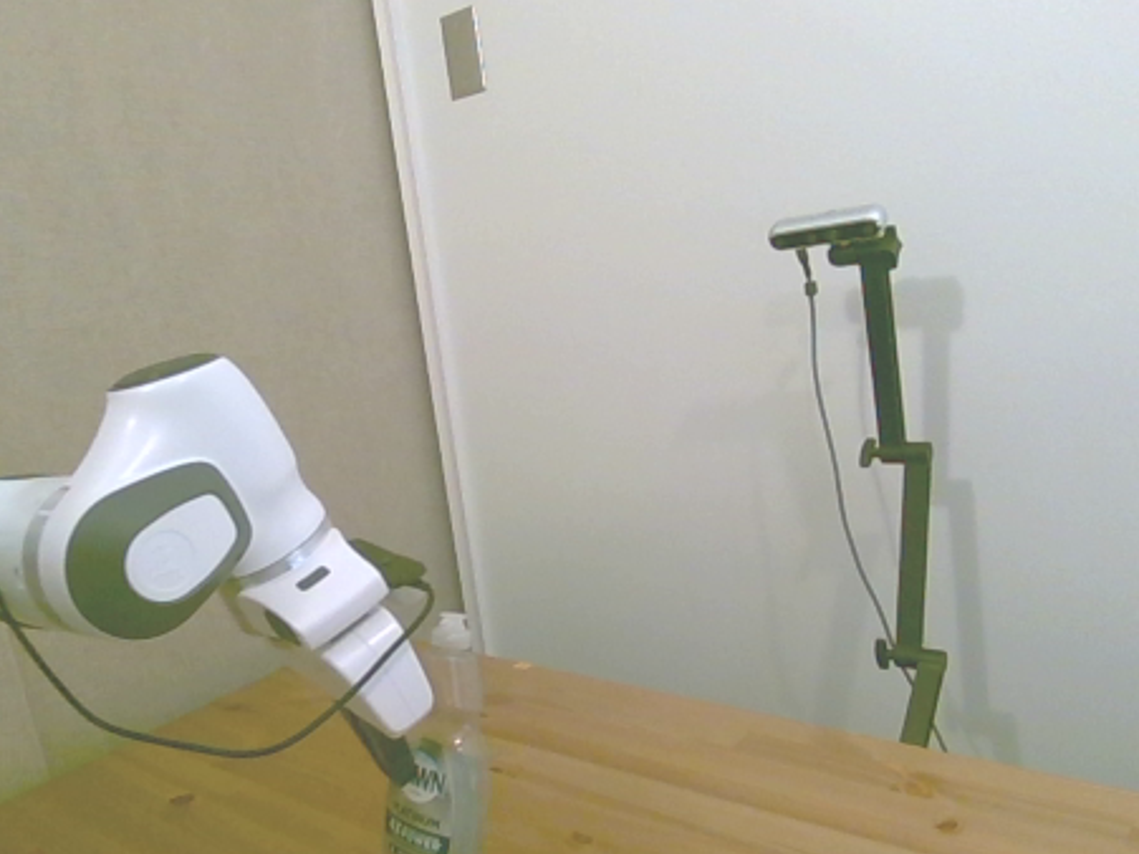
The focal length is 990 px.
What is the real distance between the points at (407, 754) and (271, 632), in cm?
16.2
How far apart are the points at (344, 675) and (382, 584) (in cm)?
5.9
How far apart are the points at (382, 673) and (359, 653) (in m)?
0.02
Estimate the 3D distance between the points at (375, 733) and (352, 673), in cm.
12.1
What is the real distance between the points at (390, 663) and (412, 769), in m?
0.16
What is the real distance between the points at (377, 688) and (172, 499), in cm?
16.6
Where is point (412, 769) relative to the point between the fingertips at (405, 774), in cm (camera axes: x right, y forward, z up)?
0.6, -0.8, 0.6
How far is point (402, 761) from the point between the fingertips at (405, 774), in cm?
2.2
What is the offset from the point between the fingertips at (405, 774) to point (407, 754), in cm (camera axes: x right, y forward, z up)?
0.4, -1.6, 1.9
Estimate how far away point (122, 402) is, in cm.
56.7
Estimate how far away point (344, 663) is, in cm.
59.5
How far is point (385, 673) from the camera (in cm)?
60.5
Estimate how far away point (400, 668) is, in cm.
61.1
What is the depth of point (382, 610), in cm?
61.5
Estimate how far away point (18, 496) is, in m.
0.59
